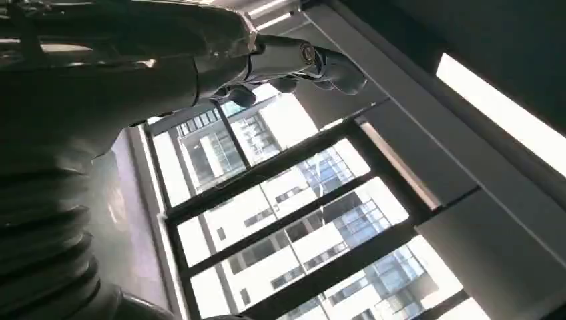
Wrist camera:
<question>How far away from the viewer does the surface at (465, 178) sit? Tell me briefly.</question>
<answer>Close to 2.29 meters.</answer>
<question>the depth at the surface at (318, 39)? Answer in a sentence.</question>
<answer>I'd say 3.23 meters.</answer>
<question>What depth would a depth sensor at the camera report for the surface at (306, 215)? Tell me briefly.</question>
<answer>2.59 meters.</answer>
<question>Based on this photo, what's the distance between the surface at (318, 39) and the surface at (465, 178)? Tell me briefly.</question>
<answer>Roughly 2.10 meters.</answer>
